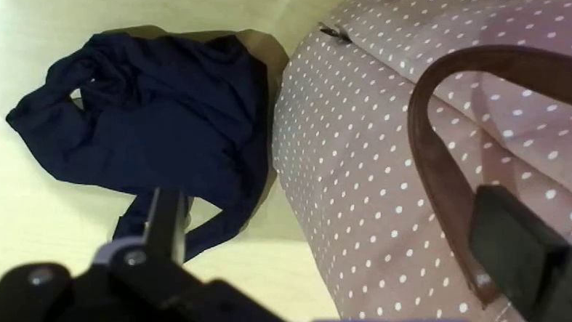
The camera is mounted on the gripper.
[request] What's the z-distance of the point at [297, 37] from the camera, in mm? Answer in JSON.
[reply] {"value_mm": 640}
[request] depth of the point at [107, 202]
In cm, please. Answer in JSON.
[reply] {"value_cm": 67.6}
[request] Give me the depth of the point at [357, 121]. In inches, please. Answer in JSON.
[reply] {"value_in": 16.8}
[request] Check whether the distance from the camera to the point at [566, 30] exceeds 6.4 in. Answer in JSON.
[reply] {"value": true}
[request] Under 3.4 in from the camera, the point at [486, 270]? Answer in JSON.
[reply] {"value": false}
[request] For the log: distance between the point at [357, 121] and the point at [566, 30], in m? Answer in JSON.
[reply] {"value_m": 0.152}
